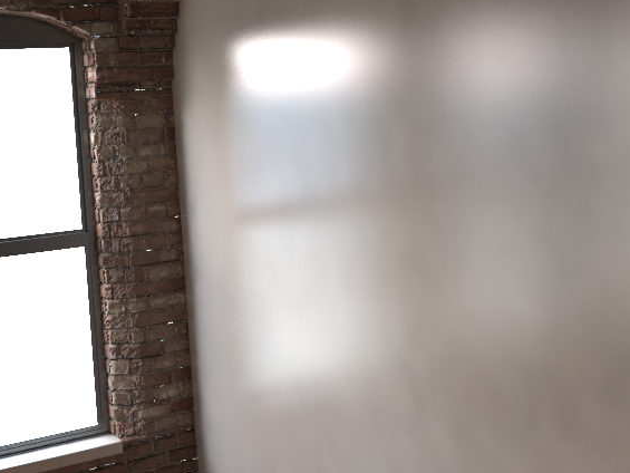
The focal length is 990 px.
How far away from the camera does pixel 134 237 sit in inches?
197

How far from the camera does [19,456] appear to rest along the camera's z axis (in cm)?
494

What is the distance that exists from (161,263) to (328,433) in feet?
5.08

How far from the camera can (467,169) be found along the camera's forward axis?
9.65 feet

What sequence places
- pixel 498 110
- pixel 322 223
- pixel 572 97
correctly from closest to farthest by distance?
pixel 572 97 < pixel 498 110 < pixel 322 223

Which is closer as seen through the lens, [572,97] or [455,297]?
[572,97]

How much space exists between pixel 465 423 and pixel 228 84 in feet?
6.51

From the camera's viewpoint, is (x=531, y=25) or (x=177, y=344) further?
(x=177, y=344)

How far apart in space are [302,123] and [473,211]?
1.08 m

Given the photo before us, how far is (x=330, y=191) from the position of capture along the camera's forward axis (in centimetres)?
369

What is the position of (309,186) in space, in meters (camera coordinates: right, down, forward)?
(-0.02, -0.19, 3.84)

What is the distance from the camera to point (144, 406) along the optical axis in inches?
201

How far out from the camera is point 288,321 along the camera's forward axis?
4140mm

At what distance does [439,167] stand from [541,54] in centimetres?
59

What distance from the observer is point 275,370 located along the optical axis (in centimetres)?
430

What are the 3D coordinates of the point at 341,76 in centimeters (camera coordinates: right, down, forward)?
(10, -58, 352)

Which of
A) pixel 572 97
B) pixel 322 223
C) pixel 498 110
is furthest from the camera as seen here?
pixel 322 223

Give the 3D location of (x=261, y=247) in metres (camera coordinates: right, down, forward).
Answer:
(-0.23, 0.04, 4.29)

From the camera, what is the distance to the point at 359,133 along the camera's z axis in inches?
136

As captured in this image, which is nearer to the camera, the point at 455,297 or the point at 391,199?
the point at 455,297

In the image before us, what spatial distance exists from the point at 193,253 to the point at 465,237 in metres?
2.28

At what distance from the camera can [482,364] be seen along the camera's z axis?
3.01 metres

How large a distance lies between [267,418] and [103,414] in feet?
3.74
